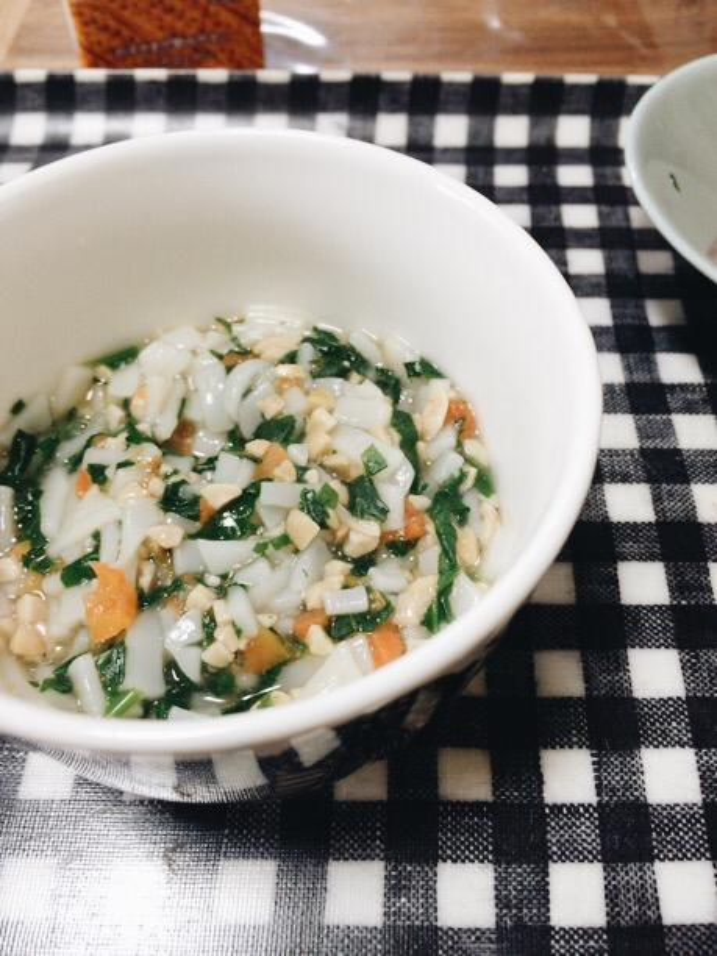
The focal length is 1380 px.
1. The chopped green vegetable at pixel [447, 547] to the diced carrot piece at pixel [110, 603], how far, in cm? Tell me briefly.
It's about 5 cm.
